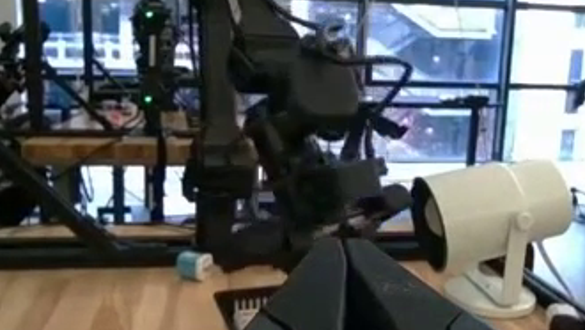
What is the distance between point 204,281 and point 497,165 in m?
0.366

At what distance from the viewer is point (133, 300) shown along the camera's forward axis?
0.637 metres

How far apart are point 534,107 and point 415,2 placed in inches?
48.96

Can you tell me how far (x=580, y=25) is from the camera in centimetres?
445.5

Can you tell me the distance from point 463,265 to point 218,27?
0.401 meters

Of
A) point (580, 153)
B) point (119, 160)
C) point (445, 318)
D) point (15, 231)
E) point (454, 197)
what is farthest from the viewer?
point (580, 153)

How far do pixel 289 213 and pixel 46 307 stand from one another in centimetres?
30.1

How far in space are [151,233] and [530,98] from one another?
4.228 metres

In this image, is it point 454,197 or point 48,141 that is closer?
point 454,197

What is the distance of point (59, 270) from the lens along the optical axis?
28.35 inches

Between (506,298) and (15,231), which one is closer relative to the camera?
(506,298)

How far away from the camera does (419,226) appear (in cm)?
66.6

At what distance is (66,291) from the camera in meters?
0.659

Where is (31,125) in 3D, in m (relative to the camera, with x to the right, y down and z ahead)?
(-0.833, -0.127, 1.846)

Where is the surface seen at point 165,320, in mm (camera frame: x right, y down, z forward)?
(-131, 160, 595)

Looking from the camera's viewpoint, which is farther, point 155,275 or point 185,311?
point 155,275

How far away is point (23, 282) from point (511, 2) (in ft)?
14.475

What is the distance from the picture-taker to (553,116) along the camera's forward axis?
4.519 m

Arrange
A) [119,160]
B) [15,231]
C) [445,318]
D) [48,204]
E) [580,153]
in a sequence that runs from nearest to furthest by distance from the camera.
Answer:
[445,318] → [48,204] → [15,231] → [119,160] → [580,153]

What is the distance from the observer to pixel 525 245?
0.603 metres

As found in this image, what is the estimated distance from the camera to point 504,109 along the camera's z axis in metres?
4.472

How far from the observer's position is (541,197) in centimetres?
60.7

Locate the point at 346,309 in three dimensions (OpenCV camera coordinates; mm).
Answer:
(8, 22, 86)
